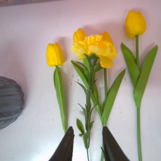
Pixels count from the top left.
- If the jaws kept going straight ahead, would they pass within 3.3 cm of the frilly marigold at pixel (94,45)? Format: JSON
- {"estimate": false}
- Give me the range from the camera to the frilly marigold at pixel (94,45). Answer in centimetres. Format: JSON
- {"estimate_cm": 12.5}
